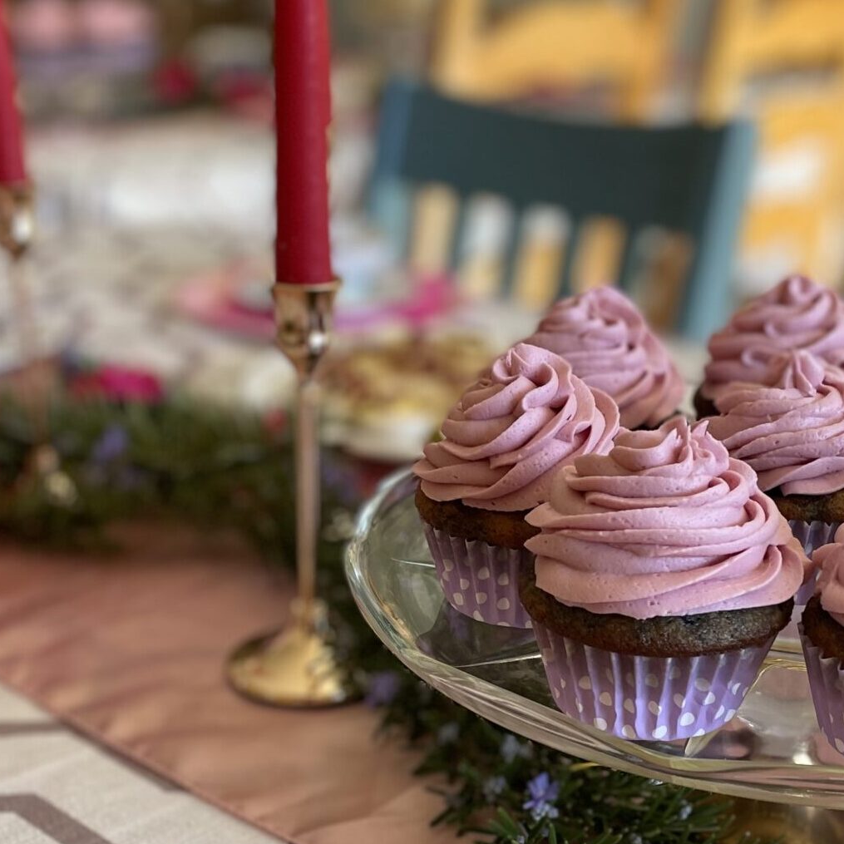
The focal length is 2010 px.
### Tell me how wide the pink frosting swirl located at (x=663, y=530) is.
7.1cm

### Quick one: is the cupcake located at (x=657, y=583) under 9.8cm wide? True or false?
True

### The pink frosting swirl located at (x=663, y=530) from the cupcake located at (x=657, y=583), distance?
1.4cm

